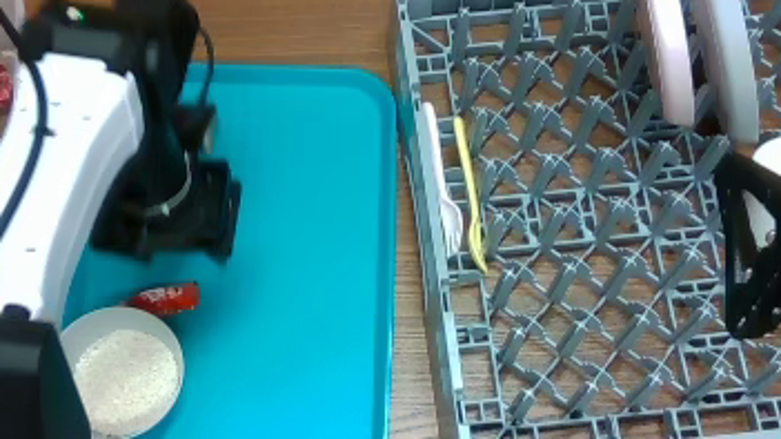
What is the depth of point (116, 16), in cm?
59.8
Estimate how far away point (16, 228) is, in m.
0.501
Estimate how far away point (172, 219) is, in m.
0.742
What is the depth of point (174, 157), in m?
0.703
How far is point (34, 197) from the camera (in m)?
0.513
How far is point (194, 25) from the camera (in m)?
0.720
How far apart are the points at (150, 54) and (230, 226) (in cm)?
18.8
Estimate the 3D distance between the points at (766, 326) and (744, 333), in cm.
1.0
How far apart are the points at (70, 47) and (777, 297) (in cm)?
40.1
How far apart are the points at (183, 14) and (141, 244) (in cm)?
17.0
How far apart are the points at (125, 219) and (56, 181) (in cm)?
22.5
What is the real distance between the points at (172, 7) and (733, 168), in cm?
41.0
